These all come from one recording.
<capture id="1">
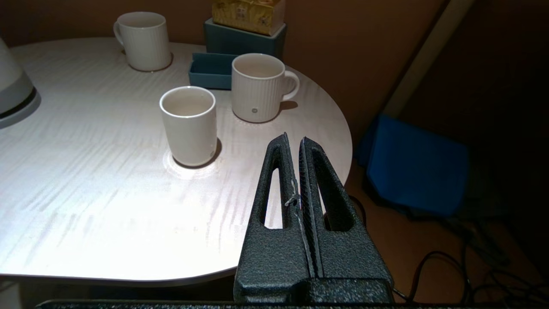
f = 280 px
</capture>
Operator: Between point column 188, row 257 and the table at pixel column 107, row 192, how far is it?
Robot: roughly 0.153 m
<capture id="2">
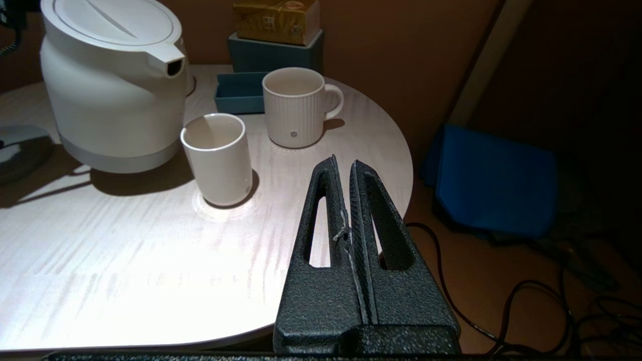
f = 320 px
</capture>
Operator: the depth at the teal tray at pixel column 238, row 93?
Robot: roughly 0.592 m
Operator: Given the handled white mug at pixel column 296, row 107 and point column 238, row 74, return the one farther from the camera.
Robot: point column 238, row 74
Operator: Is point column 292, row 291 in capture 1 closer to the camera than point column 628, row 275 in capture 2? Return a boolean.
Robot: true
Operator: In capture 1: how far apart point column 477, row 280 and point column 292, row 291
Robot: roughly 0.750 m
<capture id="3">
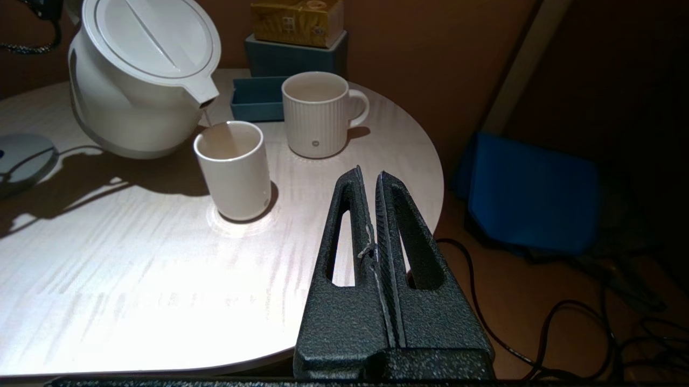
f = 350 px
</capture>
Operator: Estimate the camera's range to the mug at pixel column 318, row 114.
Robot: roughly 0.443 m
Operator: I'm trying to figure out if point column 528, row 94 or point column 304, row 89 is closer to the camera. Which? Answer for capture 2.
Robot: point column 304, row 89
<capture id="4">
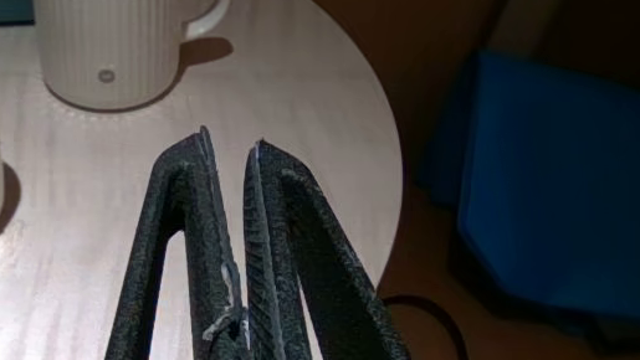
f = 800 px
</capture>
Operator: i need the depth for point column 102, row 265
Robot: roughly 0.395 m
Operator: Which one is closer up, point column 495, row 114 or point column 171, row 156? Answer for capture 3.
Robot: point column 171, row 156
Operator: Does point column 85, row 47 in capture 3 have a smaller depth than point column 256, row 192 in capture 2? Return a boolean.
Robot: true
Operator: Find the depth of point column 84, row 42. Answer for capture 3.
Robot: roughly 0.297 m
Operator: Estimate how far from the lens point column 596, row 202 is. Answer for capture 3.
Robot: roughly 0.693 m
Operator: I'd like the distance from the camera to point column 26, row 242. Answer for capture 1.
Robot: roughly 0.308 m
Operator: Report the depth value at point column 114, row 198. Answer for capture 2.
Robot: roughly 0.425 m
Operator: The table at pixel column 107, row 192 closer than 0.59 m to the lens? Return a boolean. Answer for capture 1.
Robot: true
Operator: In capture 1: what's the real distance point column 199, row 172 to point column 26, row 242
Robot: roughly 0.211 m
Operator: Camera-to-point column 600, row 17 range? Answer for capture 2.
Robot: roughly 0.593 m
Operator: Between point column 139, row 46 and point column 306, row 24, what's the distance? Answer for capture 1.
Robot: roughly 0.389 m
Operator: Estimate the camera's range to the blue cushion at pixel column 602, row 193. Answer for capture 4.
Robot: roughly 0.764 m
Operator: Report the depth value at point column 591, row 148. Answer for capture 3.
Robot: roughly 0.777 m
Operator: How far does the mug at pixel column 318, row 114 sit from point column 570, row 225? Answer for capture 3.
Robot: roughly 0.566 m
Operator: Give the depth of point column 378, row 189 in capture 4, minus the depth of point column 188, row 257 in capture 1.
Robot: 0.131 m
